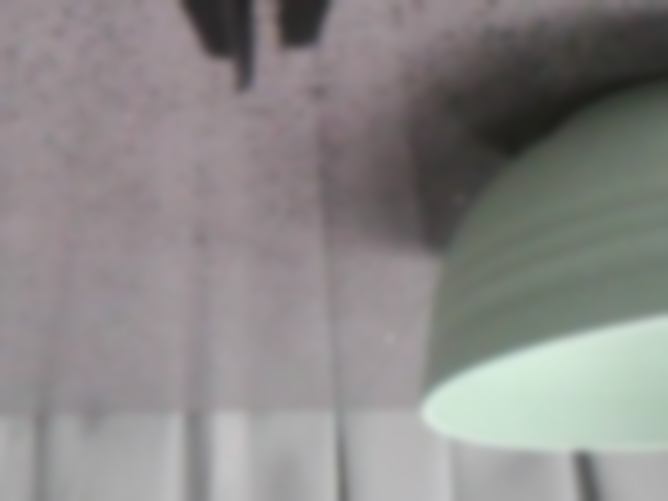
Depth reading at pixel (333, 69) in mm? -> 294
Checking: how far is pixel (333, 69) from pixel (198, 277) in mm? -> 188
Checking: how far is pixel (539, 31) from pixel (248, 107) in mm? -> 96
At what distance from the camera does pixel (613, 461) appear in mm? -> 779
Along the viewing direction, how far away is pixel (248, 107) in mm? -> 313
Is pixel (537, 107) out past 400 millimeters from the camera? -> No.
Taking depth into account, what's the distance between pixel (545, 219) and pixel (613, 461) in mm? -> 563
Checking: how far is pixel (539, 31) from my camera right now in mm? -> 283
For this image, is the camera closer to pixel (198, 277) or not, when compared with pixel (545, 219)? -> No.
